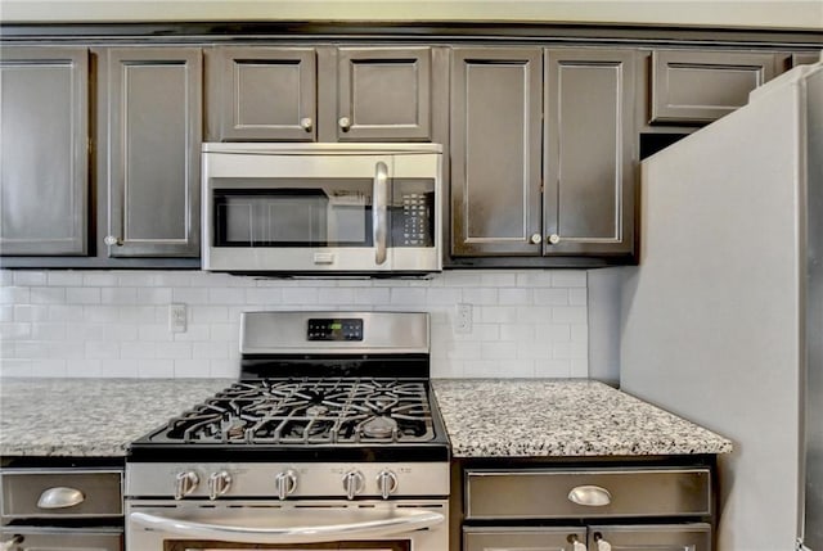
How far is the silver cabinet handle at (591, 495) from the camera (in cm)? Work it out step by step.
Endpoints: (567, 495), (611, 495)
Actual size ≈ 11.3 cm
Size in the image = 611 - 567 = 44 px
Focal length ≈ 460 px
Depth = focal length · actual size / size in the image = 460 · 11.3 / 44 = 118.1 cm
